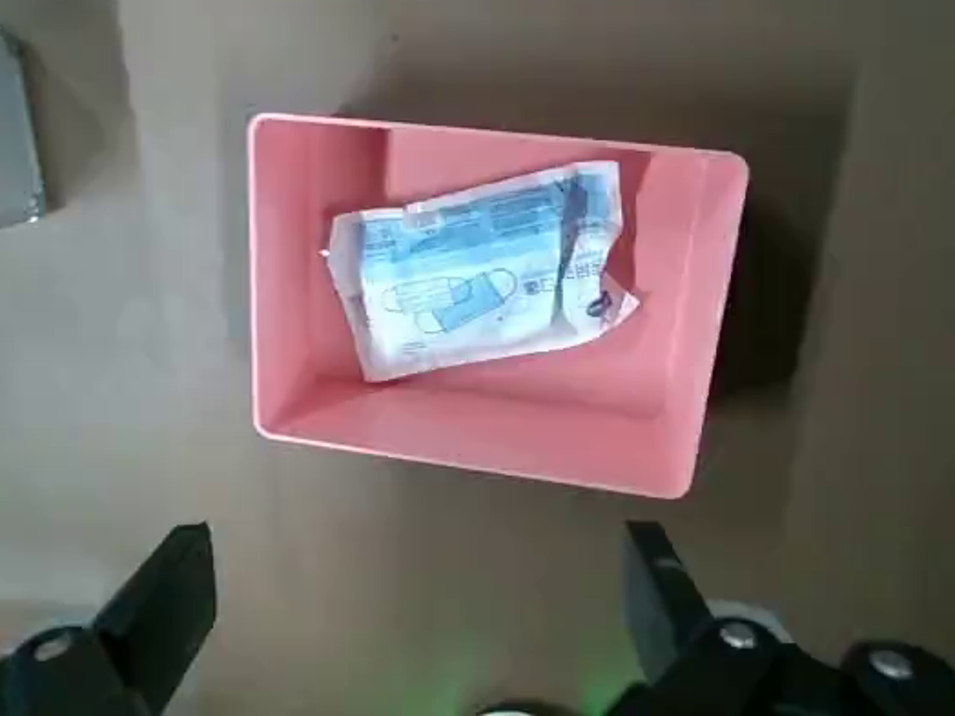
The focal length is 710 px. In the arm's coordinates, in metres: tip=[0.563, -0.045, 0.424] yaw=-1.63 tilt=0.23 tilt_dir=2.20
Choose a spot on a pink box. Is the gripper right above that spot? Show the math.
Pink box: at (498, 456)
Spot straight below the gripper: (545, 222)
Offset right in the image ~ -0.027 m
Offset up in the image ~ -0.166 m
Image right, in the arm's axes = (cos(yaw), sin(yaw)) = (cos(-1.63), sin(-1.63)) = (-0.059, -0.998)
Image up, in the arm's axes = (-sin(yaw), cos(yaw)) = (0.998, -0.059)
Move = offset right * image right + offset up * image up = -0.027 * (-0.059, -0.998) + (-0.166) * (0.998, -0.059) = (-0.164, 0.037) m
Target = tip + move = (0.563, -0.045) + (-0.164, 0.037) = (0.399, -0.008) m
Distance to move = sqrt((-0.164)**2 + 0.037**2) = 0.168 m
Lined up (within 0.02 m)? 0.168 >= 0.02, so no
